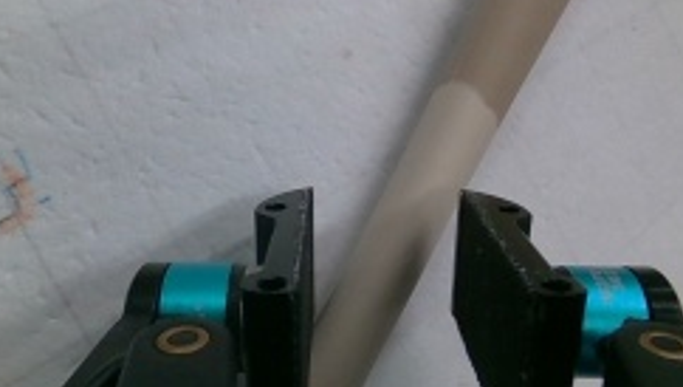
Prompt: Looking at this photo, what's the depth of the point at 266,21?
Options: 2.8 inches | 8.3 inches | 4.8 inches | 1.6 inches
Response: 4.8 inches

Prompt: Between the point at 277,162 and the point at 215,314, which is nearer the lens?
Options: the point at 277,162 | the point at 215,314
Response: the point at 215,314

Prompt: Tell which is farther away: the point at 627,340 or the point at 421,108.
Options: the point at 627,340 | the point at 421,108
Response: the point at 421,108

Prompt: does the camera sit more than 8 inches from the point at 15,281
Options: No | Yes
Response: No

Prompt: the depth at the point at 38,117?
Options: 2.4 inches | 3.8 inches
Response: 3.8 inches

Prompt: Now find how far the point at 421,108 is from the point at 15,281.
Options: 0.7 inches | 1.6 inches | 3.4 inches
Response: 3.4 inches

